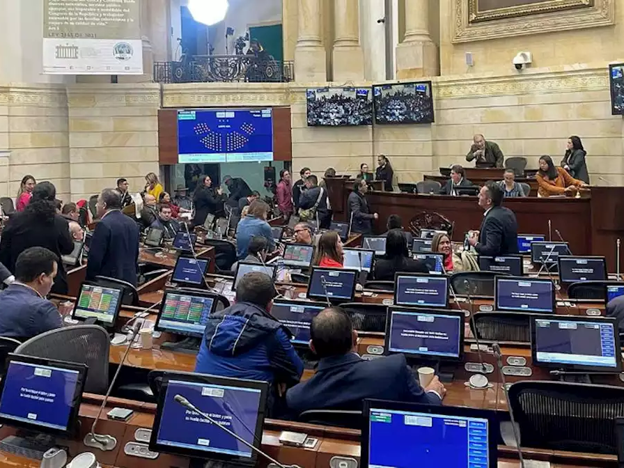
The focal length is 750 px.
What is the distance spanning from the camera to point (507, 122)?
14199 millimetres

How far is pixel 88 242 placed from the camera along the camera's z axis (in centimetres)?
892

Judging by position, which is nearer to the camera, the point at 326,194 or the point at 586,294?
the point at 586,294

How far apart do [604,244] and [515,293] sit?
4.95m

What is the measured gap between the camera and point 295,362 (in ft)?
11.8

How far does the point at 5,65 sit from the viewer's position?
48.4 ft

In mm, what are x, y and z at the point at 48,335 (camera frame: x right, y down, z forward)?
(-1249, 481, 3641)

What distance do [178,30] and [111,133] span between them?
7.18 m

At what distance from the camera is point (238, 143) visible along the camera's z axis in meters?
15.5

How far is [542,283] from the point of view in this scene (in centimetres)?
505

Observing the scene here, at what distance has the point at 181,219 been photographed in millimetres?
12399

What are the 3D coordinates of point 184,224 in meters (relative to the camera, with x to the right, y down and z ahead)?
(-1.88, -0.14, 11.26)

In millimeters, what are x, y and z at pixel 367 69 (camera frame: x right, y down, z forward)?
(1304, -3856, 17711)

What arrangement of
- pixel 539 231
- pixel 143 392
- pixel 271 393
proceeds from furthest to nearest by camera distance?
1. pixel 539 231
2. pixel 143 392
3. pixel 271 393

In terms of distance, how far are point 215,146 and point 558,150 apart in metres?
6.74

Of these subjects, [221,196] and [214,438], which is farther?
[221,196]

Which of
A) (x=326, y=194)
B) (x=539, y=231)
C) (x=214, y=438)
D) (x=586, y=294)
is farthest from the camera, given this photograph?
(x=326, y=194)

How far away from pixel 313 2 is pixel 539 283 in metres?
12.3

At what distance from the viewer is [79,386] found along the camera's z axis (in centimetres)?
299

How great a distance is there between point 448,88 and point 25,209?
34.1 ft

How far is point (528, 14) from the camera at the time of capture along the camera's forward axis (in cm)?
1417

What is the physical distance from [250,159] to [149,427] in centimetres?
1282
